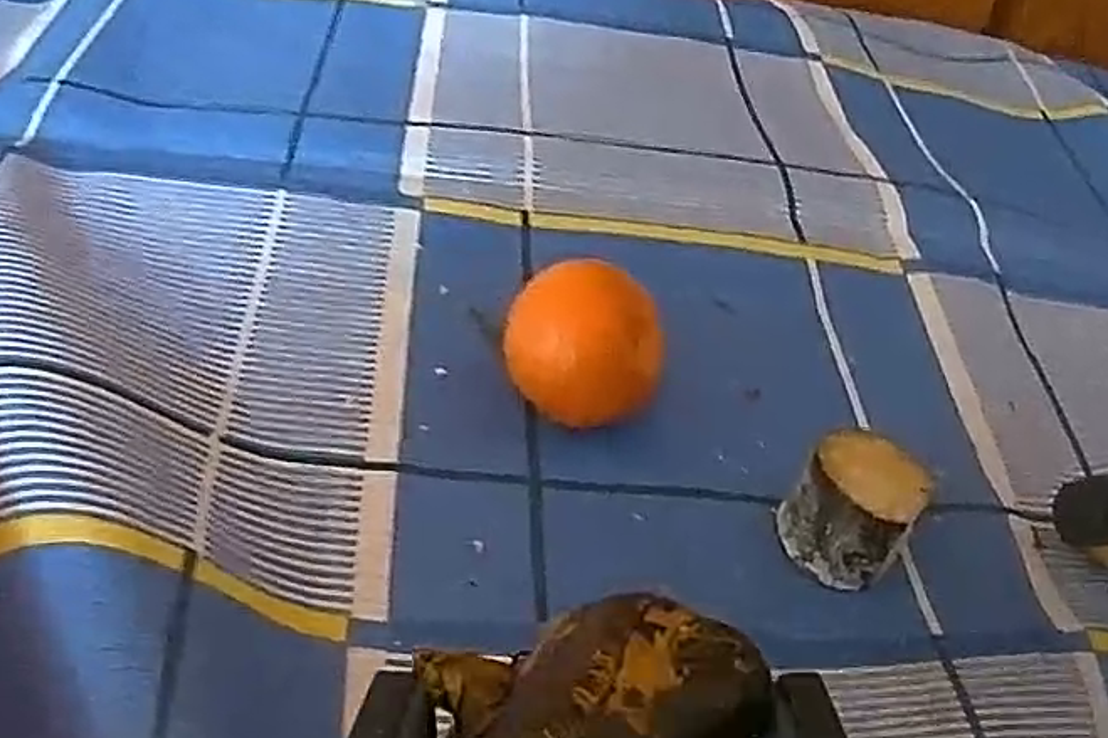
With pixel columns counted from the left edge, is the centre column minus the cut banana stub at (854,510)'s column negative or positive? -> negative
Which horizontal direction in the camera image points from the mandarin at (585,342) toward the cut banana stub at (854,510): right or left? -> right
